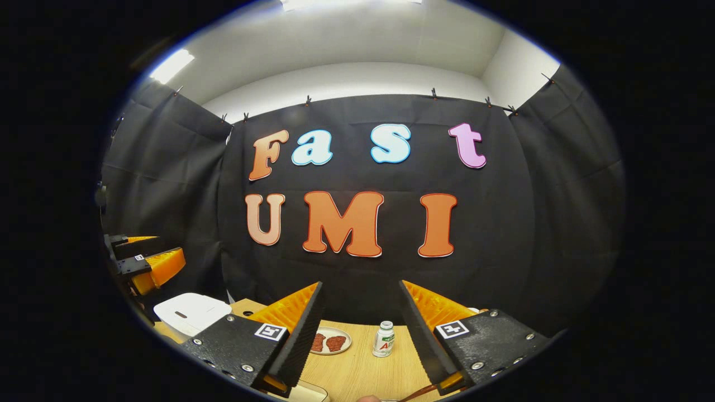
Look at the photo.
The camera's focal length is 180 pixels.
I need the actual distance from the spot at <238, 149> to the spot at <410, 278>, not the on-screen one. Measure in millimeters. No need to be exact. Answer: 1382mm
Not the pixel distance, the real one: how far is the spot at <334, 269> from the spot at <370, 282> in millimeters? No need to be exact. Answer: 175mm
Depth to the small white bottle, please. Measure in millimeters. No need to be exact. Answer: 374mm
